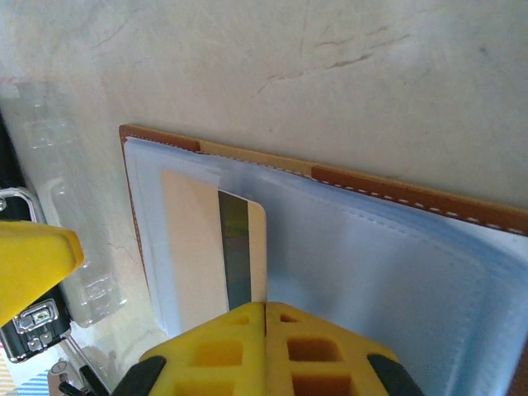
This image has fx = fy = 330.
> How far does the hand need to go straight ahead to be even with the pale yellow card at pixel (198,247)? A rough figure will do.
Looks like 3cm.
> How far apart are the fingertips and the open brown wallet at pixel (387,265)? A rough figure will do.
4cm.
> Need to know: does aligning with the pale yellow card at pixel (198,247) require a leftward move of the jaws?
Yes.
